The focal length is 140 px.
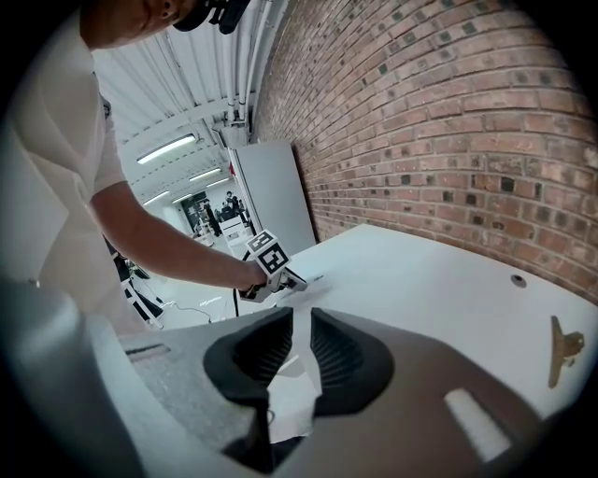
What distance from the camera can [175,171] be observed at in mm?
3423

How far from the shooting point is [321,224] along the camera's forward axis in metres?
1.38

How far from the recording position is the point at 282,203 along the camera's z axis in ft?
4.27

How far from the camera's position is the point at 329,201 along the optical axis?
3.611 feet

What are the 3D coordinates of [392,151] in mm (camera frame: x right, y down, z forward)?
(390, -360, 476)

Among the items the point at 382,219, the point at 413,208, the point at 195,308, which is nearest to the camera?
the point at 413,208

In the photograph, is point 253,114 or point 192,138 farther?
point 253,114

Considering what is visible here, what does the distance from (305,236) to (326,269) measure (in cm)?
98.9

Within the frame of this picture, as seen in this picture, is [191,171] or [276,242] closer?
[276,242]

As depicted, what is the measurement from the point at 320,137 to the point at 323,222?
0.73 m

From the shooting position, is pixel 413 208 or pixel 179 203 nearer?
pixel 413 208

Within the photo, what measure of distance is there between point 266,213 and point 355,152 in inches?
34.81

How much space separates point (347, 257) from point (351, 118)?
690 mm

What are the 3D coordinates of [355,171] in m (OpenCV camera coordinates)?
(0.315, -0.374, 0.726)

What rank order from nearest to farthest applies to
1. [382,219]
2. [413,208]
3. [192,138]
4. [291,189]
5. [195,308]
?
[413,208] < [382,219] < [291,189] < [195,308] < [192,138]

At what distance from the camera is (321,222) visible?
136.8cm

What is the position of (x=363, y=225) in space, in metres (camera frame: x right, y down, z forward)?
(0.362, -0.068, 0.756)

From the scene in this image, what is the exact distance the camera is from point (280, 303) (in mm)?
402

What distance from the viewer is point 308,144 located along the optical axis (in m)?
1.03

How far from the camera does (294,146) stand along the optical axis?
125.5 cm

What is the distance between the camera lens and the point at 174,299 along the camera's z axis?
5.948 ft

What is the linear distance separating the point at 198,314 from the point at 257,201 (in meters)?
1.57

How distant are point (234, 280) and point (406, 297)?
15.89 inches
